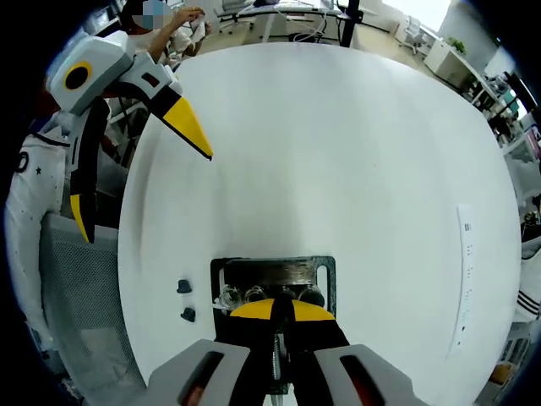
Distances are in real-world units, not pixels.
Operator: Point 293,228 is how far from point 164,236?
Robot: 6.5 in.
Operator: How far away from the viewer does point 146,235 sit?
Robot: 7.9 in.
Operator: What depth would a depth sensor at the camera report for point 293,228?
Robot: 7.8 in.
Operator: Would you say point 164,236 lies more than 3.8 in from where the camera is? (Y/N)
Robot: Y.
